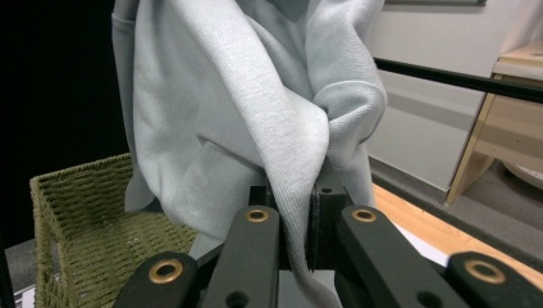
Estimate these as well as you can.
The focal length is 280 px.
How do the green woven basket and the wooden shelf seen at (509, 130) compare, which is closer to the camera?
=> The green woven basket.
